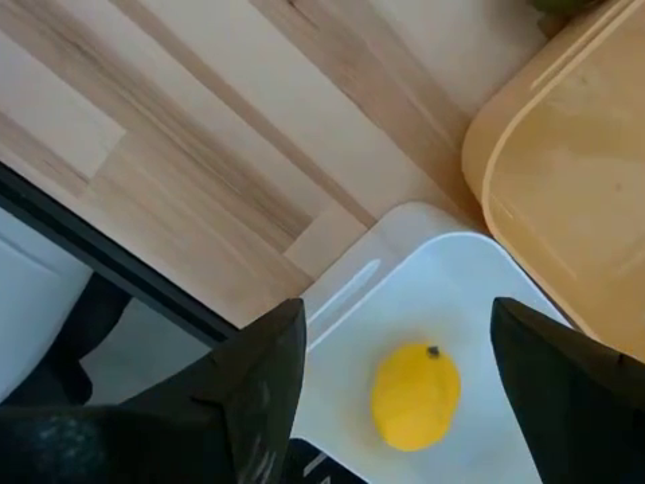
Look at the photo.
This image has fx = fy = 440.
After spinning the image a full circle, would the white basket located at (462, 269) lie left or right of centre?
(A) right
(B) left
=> A
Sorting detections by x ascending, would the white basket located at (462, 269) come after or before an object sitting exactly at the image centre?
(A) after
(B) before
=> A
